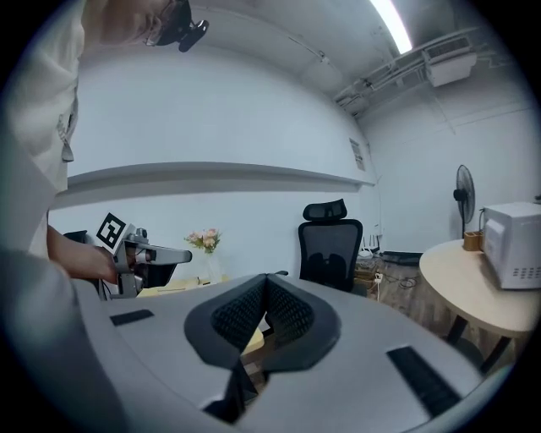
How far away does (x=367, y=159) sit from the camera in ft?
6.530

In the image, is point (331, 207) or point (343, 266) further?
point (331, 207)

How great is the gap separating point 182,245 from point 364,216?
2.501m

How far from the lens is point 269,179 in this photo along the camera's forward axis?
1.085 m

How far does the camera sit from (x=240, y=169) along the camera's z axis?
36.11 inches

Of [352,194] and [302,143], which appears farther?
[352,194]

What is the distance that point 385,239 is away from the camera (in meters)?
2.041

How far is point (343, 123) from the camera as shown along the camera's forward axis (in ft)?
5.628

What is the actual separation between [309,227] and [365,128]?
274.3 cm

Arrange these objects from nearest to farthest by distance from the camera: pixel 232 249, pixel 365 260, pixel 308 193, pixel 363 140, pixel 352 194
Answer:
pixel 232 249 → pixel 308 193 → pixel 365 260 → pixel 352 194 → pixel 363 140

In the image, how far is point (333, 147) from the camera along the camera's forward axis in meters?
1.388

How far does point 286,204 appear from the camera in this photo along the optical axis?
115.3cm

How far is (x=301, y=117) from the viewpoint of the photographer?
1171 mm

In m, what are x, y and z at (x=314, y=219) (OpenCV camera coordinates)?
(0.352, 0.041, 1.000)

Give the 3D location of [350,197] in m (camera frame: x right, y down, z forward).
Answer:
(1.208, -0.256, 1.740)

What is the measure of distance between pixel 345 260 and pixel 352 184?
1503mm

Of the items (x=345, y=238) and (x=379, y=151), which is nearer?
(x=345, y=238)

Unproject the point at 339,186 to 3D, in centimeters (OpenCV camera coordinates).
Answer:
(95.1, -38.6, 161.7)

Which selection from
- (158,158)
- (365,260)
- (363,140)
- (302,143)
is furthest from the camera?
(363,140)

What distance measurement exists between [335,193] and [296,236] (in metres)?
0.851

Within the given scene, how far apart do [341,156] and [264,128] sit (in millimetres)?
1107

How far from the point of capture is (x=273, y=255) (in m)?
1.040

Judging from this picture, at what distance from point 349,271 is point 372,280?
1046 mm
